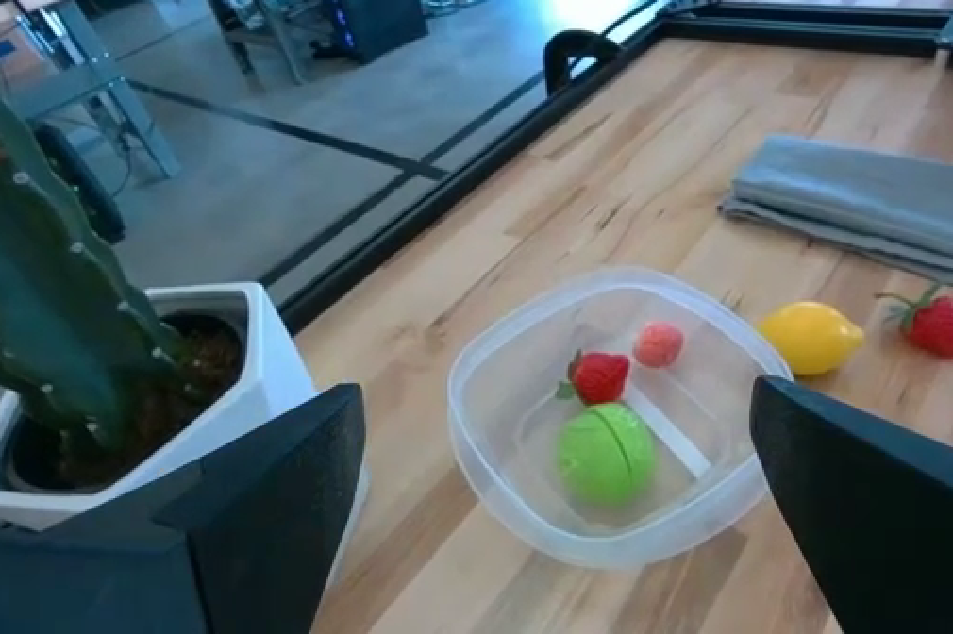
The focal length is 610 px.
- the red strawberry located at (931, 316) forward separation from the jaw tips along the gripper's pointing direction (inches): 9.2
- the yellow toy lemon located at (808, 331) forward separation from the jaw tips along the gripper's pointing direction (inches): 9.0
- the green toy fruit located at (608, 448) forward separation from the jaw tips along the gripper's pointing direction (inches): 6.7
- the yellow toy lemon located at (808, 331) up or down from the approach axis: down
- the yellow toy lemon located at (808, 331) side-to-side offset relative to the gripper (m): 0.168 right
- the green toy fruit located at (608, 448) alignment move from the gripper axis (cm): 4.5 right / 12.1 down
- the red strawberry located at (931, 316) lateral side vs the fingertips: right
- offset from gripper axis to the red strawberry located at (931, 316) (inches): 9.5 right / 2.9 down
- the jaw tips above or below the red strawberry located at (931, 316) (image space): below
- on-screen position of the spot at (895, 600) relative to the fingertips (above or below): below
